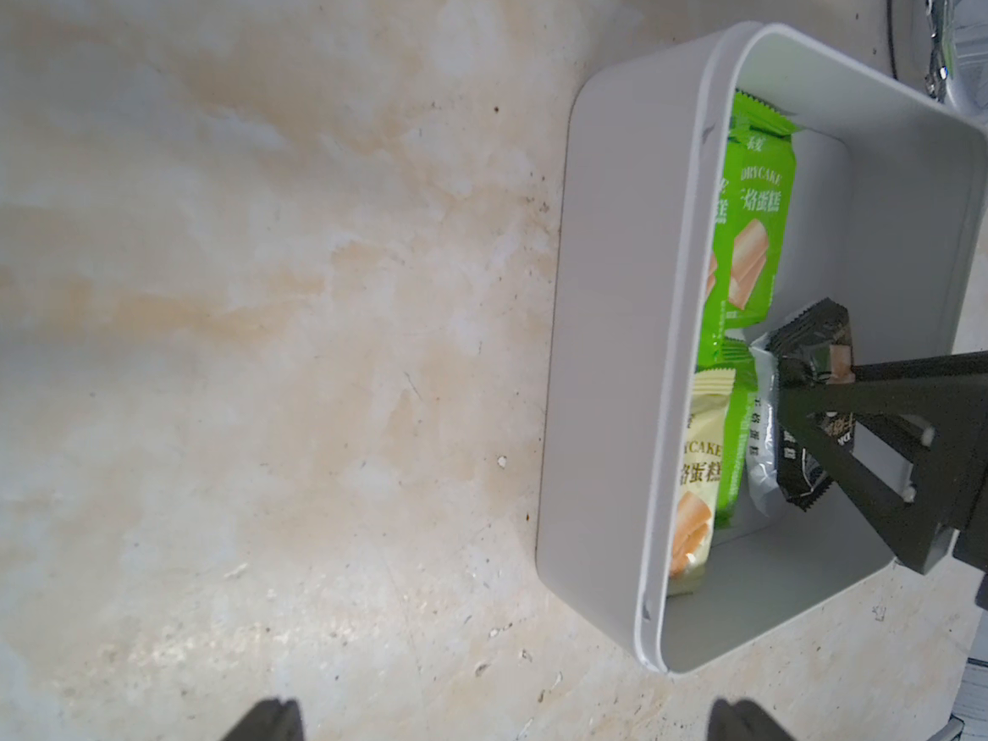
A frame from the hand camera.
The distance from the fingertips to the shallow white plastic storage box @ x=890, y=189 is 26.9 centimeters.
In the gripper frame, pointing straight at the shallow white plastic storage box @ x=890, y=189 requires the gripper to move up.
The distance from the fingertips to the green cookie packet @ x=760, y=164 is 19.2 centimeters.
